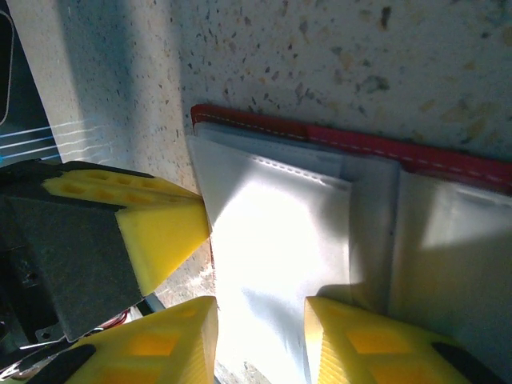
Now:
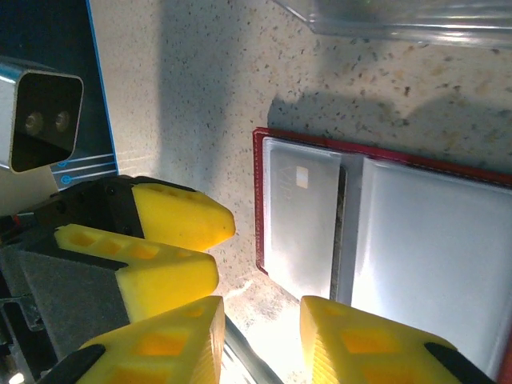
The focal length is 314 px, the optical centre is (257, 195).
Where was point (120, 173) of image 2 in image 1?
[58, 149]
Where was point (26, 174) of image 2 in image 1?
out of view
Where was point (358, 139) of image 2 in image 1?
[301, 115]
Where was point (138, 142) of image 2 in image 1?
[63, 114]
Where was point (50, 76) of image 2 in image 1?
moved
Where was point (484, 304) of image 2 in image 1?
out of view
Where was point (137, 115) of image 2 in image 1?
[55, 80]
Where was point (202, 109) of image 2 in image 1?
[108, 69]
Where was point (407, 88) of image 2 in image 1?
[386, 11]
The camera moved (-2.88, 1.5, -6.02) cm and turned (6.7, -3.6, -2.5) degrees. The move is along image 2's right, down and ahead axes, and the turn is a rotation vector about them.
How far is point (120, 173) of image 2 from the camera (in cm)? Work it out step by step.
Match in image 1: (58, 149)
Lens distortion: small
Corrected for the turn = (58, 149) rotated by (-6.7, 3.6, 2.5) degrees = (88, 179)
Disparity in x = 88 − 120 = -32 px
Pixels from centre = 88 − 257 = -169 px
Depth = (focal length × move right − pixels from centre × move ahead) ÷ disparity = (314 × (-2.88) − (-169) × (-6.02)) ÷ (-32) = (-904.32 − 1017.38) ÷ (-32) = -1921.7 ÷ (-32) = 60.1 cm
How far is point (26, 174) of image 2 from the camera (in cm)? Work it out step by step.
Match in image 1: out of view, so can't triangulate
Depth ≈ 15.6 cm
